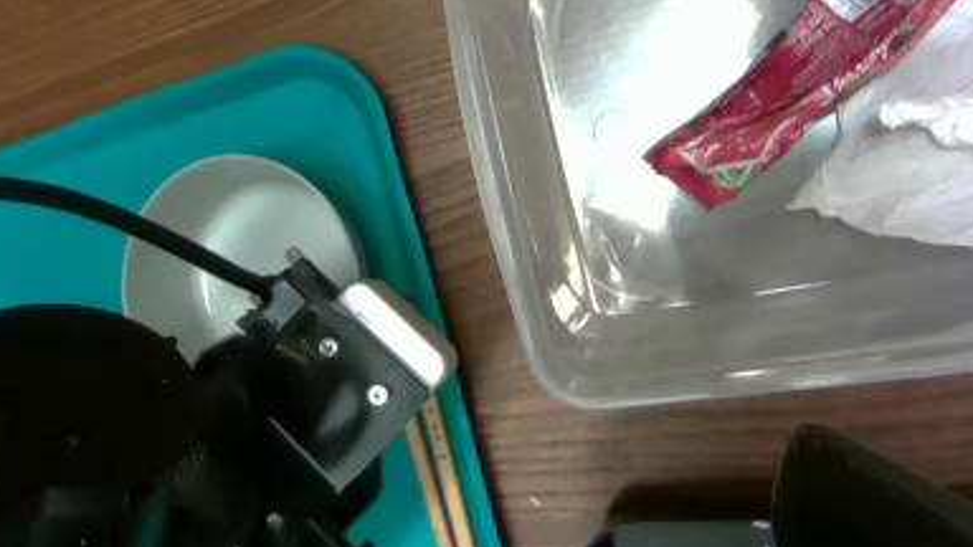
How far is the white bowl located at (236, 201) in front of your fingers, counting only the direction they point, in metres? Return JSON. Answer: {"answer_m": 0.294}
Work out how far left or right the white bowl located at (236, 201) is from the claw. In metres, please. Return JSON. Positive means right. Answer: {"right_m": -0.072}
